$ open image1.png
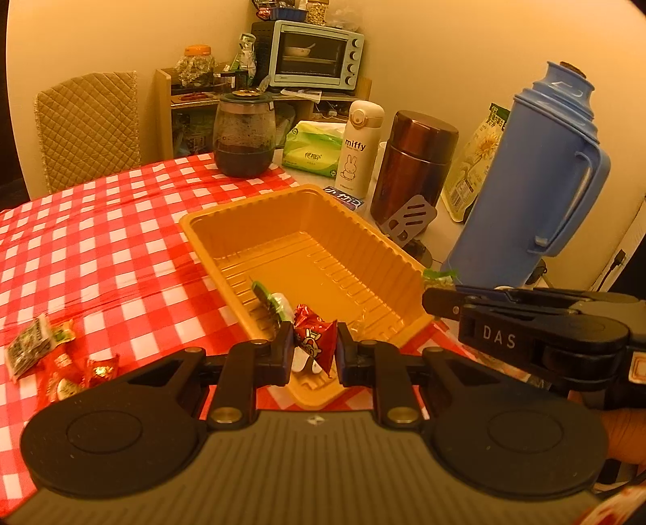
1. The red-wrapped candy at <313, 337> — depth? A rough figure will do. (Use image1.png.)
14cm.
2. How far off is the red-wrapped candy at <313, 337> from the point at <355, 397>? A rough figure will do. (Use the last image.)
17cm.
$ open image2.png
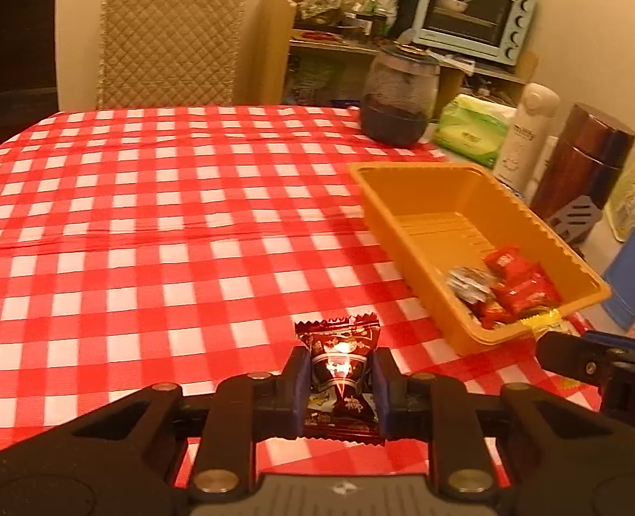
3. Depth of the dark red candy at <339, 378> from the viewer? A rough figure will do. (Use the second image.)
14cm.
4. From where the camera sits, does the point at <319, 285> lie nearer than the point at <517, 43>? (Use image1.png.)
Yep.
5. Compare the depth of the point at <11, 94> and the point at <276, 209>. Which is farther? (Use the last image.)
The point at <11, 94>.
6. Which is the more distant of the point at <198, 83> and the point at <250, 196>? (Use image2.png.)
The point at <198, 83>.
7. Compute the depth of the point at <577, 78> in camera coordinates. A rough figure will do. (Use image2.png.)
113cm.
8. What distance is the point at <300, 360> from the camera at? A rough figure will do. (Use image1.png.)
27cm.
